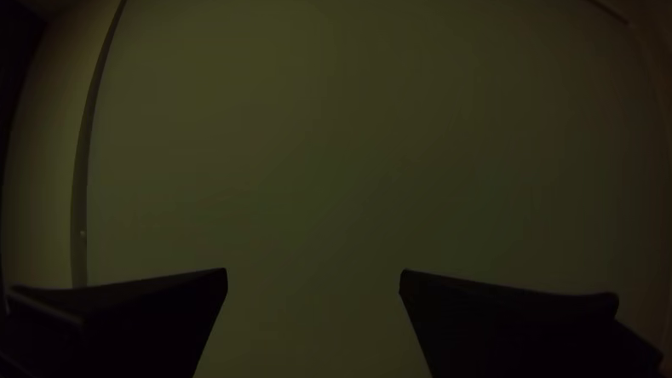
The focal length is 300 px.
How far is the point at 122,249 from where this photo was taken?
50.5 cm

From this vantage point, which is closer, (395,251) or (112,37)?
(395,251)

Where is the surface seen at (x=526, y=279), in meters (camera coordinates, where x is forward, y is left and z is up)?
(0.469, -0.378, -0.171)

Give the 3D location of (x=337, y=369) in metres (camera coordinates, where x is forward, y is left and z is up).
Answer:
(0.459, -0.008, -0.325)

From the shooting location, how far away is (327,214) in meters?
0.50

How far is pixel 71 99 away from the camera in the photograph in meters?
0.56

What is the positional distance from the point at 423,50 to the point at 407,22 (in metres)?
0.08

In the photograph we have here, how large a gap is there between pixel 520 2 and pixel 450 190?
58.4cm

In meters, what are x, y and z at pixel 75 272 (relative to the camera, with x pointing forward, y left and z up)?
(0.495, 0.645, -0.202)

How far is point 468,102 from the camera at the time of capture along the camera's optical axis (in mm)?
513

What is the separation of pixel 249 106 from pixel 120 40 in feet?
1.70

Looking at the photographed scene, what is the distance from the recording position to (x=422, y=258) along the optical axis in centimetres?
48.4

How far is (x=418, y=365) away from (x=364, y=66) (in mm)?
569

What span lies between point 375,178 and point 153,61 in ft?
1.92

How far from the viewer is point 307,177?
0.51 m

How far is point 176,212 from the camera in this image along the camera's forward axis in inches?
20.12

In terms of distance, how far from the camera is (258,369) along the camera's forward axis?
0.46 meters

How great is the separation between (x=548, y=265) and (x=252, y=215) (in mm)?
593

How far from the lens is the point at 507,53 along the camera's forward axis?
20.66 inches
